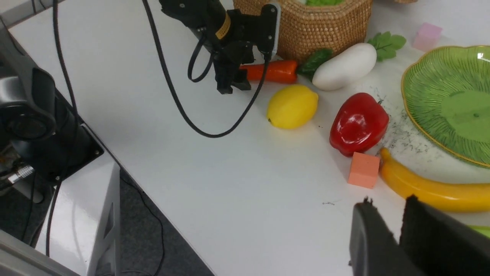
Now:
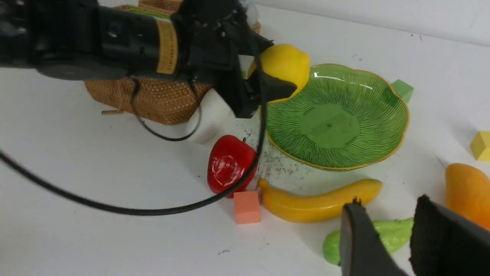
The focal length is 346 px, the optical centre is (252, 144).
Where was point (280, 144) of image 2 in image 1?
[415, 119]
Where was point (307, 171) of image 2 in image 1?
[436, 155]
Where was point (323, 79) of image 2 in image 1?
[483, 63]
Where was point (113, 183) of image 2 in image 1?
[238, 109]
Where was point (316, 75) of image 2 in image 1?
[479, 56]
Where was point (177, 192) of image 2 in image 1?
[295, 135]
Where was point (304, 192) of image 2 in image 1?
[427, 175]
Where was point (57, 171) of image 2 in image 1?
[193, 85]
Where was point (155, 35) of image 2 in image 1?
moved
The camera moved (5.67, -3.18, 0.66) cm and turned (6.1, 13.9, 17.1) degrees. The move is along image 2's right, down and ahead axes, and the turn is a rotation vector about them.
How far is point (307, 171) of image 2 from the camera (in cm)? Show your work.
In image 1: (436, 155)
Lens distortion: small
Corrected for the turn = (436, 155) rotated by (-6.1, -13.9, -17.1) degrees = (341, 151)
Disparity in x = 341 − 307 = 34 px
Pixels from centre = 341 − 252 = 89 px
Depth = (focal length × move right − pixels from centre × move ahead) ÷ disparity = (346 × 5.67 − 89 × 0.66) ÷ 34 = (1961.82 − 58.74) ÷ 34 = 1903.08 ÷ 34 = 56.0 cm
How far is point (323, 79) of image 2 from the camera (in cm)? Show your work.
In image 1: (483, 63)
Lens distortion: small
Corrected for the turn = (483, 63) rotated by (-6.1, -13.9, -17.1) degrees = (351, 63)
Disparity in x = 351 − 323 = 28 px
Pixels from centre = 351 − 252 = 99 px
Depth = (focal length × move right − pixels from centre × move ahead) ÷ disparity = (346 × 5.67 − 99 × 0.66) ÷ 28 = (1961.82 − 65.34) ÷ 28 = 1896.48 ÷ 28 = 67.7 cm
